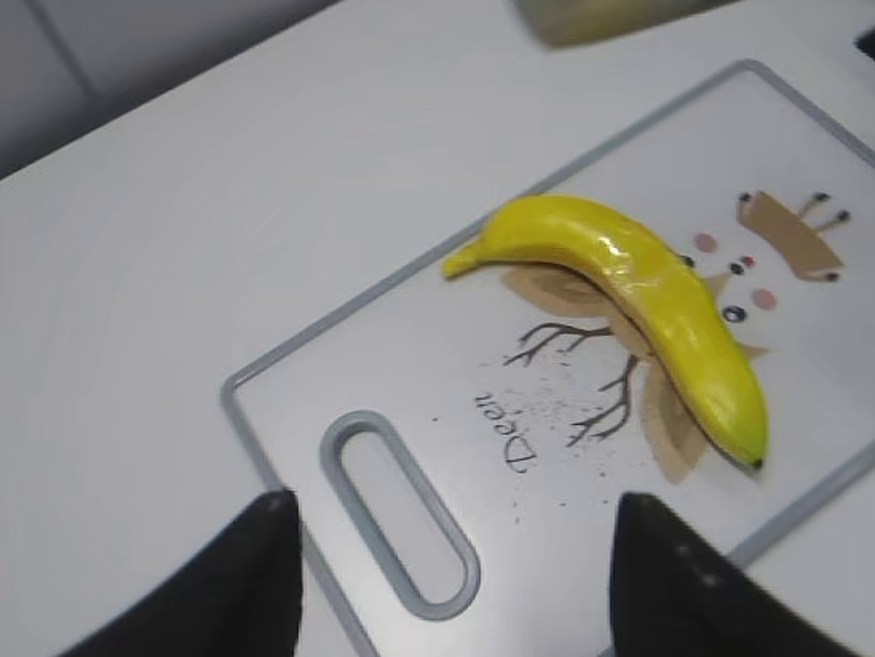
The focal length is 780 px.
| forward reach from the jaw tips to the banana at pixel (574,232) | 294 mm |
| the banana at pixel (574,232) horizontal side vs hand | Right |
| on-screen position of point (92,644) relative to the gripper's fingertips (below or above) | Below |
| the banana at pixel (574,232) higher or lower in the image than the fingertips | Higher |
